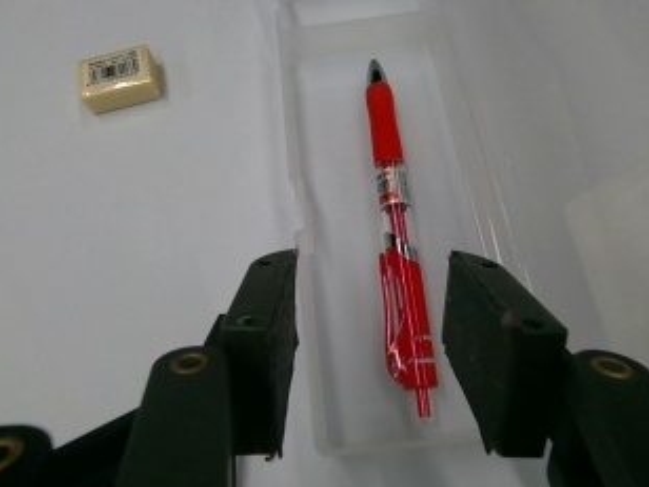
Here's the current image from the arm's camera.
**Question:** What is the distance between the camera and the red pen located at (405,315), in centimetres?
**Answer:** 15.9 cm.

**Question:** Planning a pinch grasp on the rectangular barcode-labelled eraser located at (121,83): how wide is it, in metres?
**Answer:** 0.023 m.

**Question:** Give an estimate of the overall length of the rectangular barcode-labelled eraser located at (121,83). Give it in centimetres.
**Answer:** 3.4 cm.

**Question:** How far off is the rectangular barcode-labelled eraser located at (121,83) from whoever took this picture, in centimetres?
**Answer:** 20.1 cm.

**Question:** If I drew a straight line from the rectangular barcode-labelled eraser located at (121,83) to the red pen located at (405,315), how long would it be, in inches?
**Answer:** 6.2 in.

